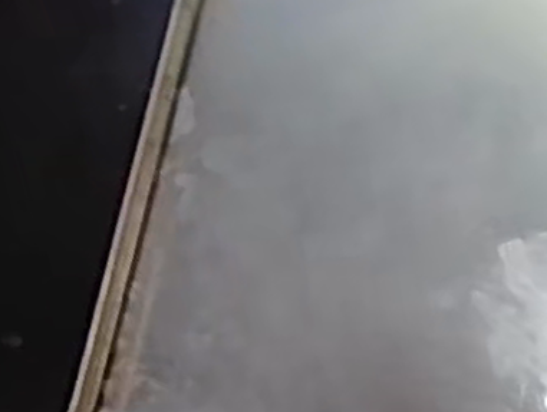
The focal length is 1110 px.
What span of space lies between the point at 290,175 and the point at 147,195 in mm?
38

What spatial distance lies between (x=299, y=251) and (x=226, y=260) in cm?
2.0

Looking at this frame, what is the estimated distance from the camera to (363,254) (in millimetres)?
270

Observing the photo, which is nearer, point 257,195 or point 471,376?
point 471,376

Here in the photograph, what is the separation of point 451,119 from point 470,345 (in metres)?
0.057

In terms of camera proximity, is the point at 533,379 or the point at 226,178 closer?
the point at 533,379

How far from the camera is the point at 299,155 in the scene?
0.928ft

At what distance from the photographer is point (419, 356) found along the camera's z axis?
0.846 feet

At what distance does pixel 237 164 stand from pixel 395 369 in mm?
69

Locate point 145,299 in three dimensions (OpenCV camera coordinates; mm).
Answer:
(-32, 24, 286)

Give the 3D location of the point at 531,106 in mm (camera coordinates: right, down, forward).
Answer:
(63, -24, 269)

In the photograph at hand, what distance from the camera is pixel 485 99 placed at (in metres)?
0.274

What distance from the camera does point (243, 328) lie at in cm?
27.5

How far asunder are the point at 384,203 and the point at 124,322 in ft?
0.236

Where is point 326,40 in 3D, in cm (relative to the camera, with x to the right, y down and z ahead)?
(1.4, -4.3, 29.0)

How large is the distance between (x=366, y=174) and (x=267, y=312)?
0.138 ft

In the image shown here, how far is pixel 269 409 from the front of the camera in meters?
0.268

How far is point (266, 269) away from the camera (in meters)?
0.276

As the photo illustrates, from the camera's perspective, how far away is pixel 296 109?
0.288m

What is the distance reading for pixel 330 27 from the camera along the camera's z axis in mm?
290
